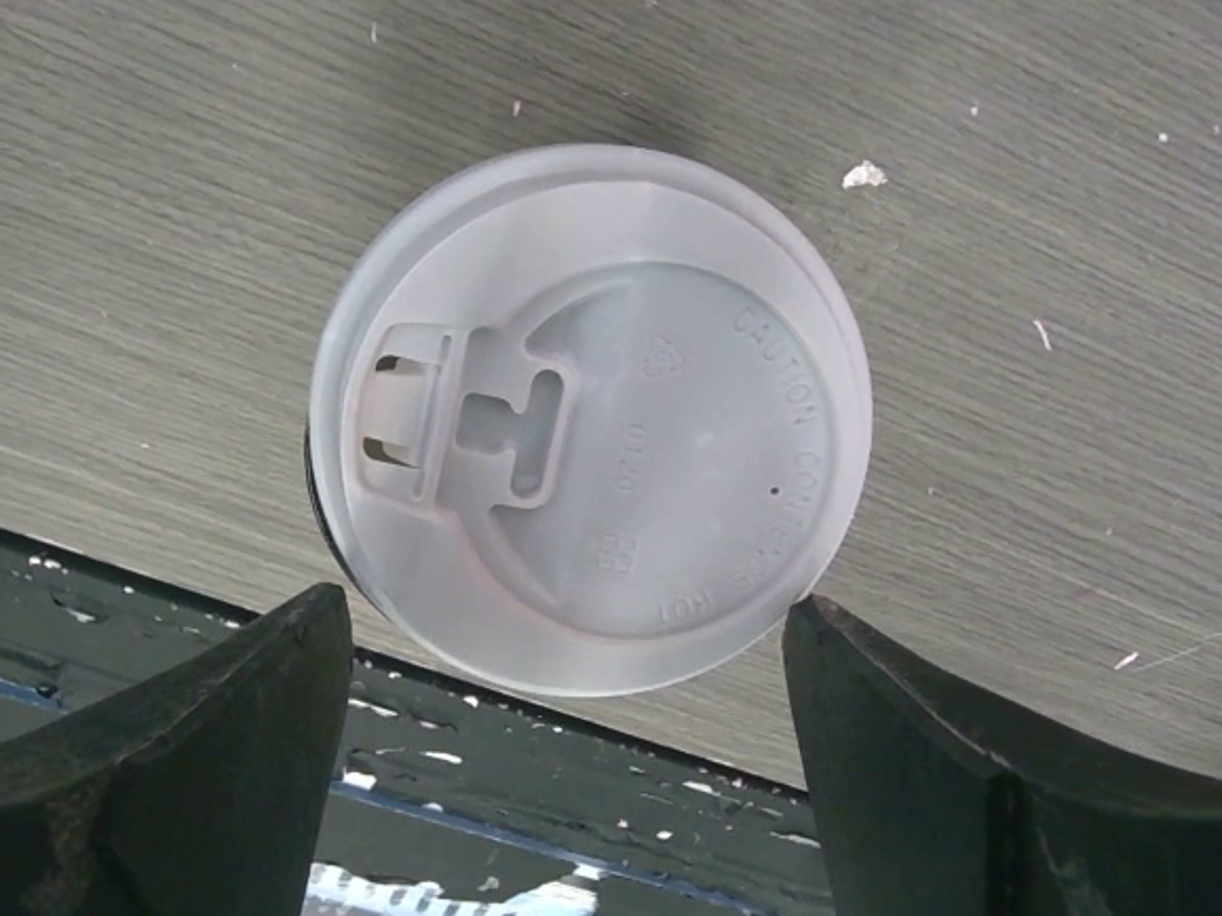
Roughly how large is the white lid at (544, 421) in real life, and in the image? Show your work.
Physical size ≈ 8.3 cm
Edges: (311, 421), (870, 421)
Size in pixels = 870 - 311 = 559 px
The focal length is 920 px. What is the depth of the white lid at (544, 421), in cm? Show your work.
Depth = focal length * physical size / size in pixels = 920 * 8.3 / 559 = 13.7 cm
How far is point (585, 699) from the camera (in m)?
0.31
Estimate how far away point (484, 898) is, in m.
0.36
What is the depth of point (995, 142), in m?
0.21
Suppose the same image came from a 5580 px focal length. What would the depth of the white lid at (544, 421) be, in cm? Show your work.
Depth = focal length * physical size / size in pixels = 5580 * 8.3 / 559 = 82.9 cm
